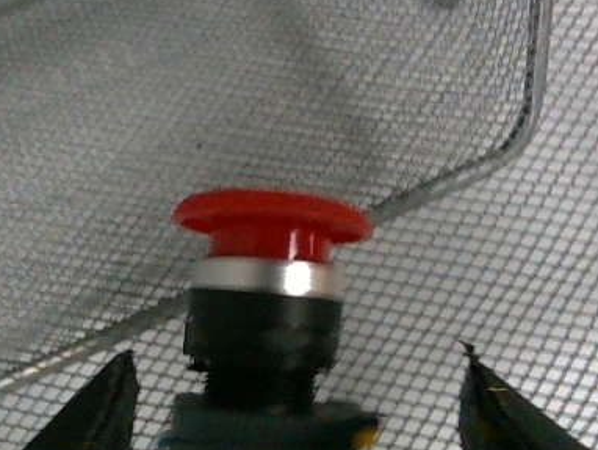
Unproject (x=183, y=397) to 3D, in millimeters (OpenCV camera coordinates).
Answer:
(-21, 31, 111)

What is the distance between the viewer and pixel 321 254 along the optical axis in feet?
0.400

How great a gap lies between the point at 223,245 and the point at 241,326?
0.67 inches

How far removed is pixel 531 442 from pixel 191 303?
63 millimetres

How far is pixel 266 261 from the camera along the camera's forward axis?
0.116 meters

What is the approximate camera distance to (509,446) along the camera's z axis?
8.7cm

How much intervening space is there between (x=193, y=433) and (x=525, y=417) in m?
0.052

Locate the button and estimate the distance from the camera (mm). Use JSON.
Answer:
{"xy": [270, 311], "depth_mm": 113}

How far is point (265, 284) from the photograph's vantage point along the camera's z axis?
114 mm

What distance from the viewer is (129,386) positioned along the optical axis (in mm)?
97

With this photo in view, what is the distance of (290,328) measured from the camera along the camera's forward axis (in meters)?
0.112

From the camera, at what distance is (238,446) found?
10.5cm

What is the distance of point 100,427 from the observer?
0.081 meters

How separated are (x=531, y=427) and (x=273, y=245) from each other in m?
0.053

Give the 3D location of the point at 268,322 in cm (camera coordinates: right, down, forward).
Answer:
(-0.6, 1.7, 11.2)
